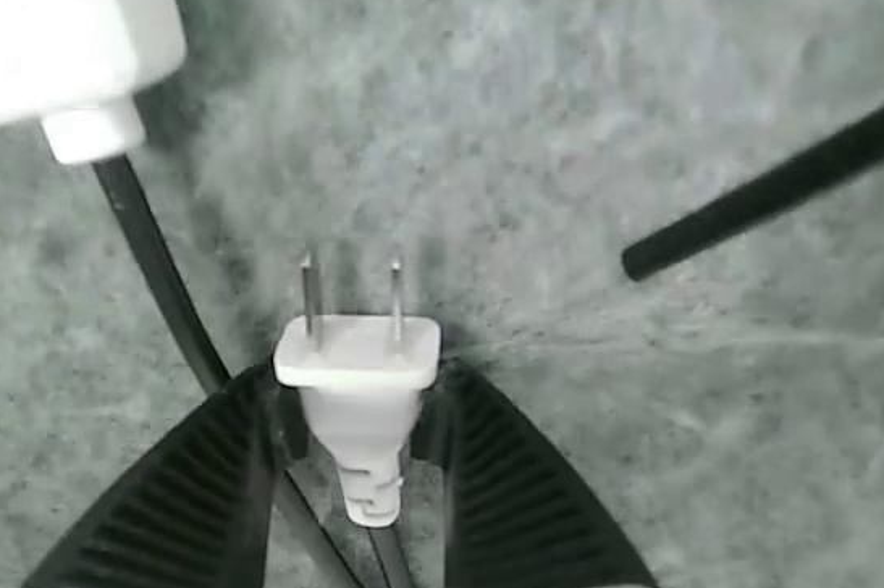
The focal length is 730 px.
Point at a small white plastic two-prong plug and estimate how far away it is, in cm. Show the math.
Pixel: (362, 369)
Endpoints: (275, 364), (420, 403)
Apparent size = √((420 − 275)² + (403 − 364)²) = 150 px
Real size ≈ 2.2 cm
Distance = focal length × real size / apparent size = 730 × 2.2 / 150 = 10.7 cm
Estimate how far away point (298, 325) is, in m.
0.110
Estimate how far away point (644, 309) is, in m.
0.107
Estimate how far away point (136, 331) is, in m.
0.121
